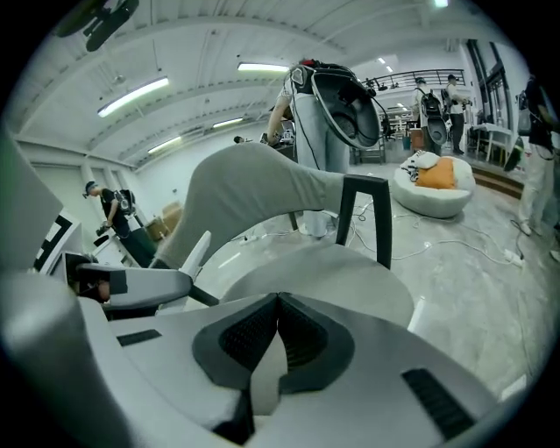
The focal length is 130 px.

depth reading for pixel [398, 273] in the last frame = 59.4 centimetres
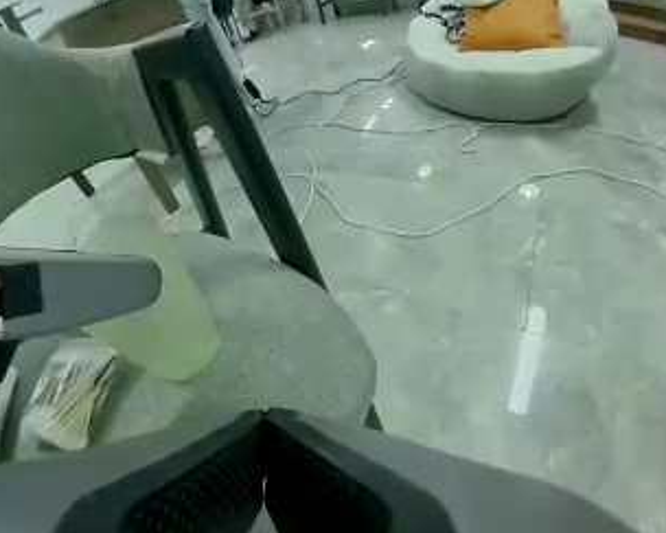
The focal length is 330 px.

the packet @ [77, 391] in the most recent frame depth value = 19.2 centimetres
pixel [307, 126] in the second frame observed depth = 139.4 centimetres
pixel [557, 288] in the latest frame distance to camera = 71.0 centimetres
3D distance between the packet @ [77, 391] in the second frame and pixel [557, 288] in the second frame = 86.8 centimetres
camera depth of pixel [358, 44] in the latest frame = 213.3 centimetres
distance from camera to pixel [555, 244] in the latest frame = 78.7 centimetres
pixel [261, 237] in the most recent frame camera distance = 97.7 centimetres
